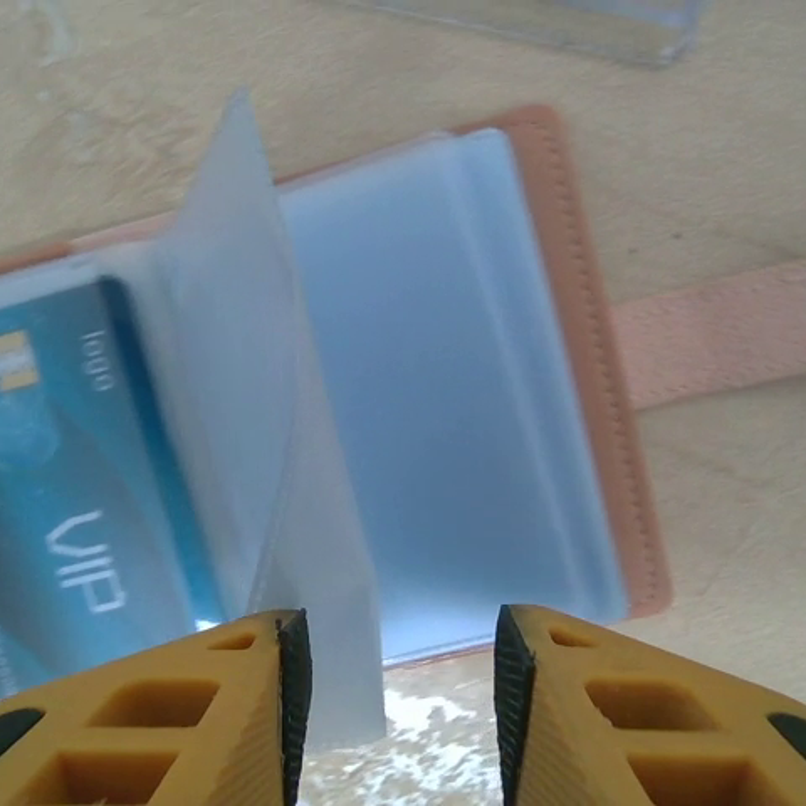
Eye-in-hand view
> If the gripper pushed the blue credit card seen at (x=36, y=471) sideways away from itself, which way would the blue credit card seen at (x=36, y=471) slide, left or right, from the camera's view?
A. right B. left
B
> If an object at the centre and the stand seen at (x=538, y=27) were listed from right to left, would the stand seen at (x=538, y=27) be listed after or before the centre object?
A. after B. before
B
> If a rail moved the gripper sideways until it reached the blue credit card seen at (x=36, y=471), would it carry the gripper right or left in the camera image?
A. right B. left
B
